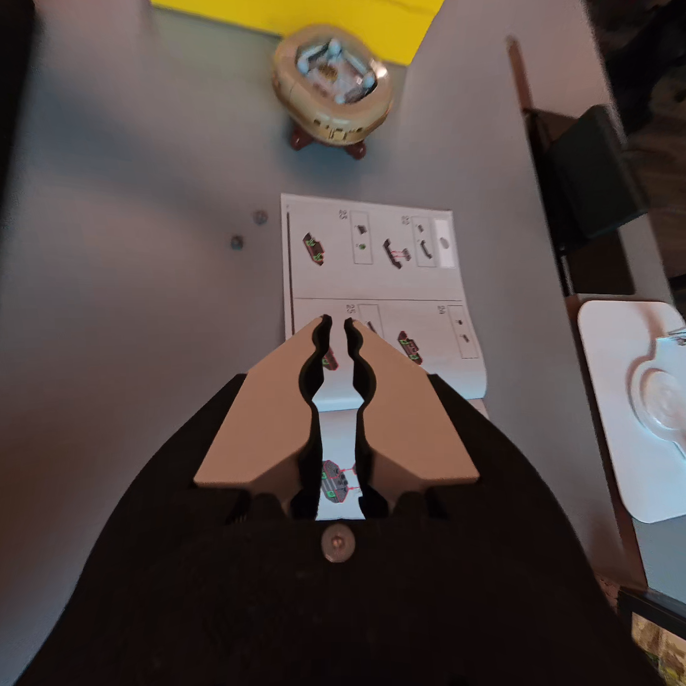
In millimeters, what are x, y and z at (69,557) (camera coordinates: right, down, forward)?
(-165, 130, 174)

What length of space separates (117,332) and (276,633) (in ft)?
0.76

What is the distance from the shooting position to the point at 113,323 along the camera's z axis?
0.21 metres

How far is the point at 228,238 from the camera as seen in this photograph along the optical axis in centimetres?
24.1

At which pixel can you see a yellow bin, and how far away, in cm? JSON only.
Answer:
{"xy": [297, 15], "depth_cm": 28.1}

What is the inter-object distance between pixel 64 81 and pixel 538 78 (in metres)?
0.54

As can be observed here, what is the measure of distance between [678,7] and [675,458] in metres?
2.30

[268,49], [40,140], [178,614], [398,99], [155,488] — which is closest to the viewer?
[178,614]

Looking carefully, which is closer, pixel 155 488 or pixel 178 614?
pixel 178 614

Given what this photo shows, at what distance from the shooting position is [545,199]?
0.35 m

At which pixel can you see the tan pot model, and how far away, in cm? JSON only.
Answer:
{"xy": [332, 87], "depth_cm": 24.3}

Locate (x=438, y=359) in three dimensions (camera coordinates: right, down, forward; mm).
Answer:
(84, 14, 253)

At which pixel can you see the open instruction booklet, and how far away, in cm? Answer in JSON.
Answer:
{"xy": [371, 274], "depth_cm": 26.6}

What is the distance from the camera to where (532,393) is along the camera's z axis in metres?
0.28

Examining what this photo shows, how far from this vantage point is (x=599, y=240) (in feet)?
1.16

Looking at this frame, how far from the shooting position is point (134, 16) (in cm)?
26.2

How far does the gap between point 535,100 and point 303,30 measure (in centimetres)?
32.7

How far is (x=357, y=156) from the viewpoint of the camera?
0.922 ft

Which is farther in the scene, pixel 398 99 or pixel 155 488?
pixel 398 99

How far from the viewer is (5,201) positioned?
0.21 metres
